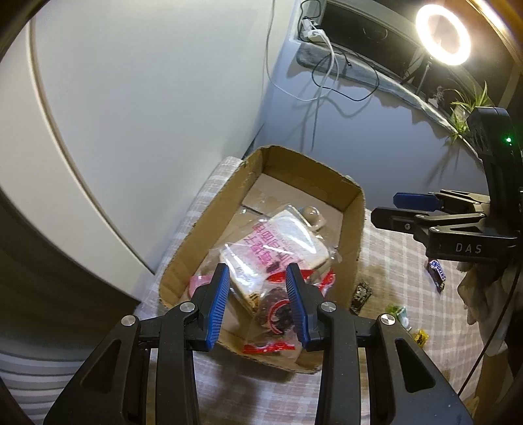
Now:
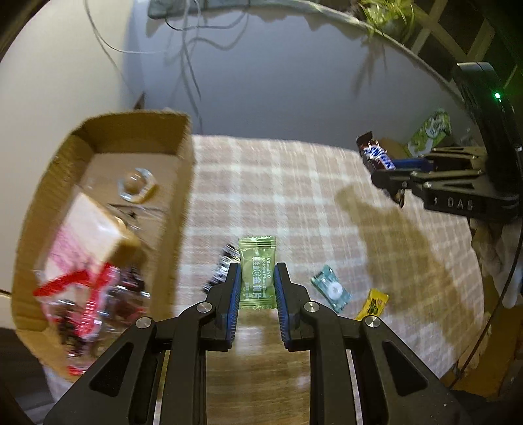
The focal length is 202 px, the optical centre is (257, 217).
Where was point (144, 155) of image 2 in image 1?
[309, 196]
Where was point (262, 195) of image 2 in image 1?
[380, 254]
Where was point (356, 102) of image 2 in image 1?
[425, 191]
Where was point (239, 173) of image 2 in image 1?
[369, 235]
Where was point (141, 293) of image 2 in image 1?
hidden
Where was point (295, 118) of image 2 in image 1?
[375, 192]
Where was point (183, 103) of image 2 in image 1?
[293, 147]
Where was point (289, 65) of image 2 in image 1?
[387, 147]
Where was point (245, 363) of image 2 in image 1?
hidden
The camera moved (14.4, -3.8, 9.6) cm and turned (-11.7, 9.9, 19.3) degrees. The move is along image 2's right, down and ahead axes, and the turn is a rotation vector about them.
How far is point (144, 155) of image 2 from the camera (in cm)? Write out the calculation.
In image 1: (309, 196)
Lens distortion: too large to triangulate
Estimated depth ≈ 21.4 cm
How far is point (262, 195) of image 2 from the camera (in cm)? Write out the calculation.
In image 1: (380, 254)
Lens distortion: too large to triangulate
Estimated depth ≈ 22.0 cm
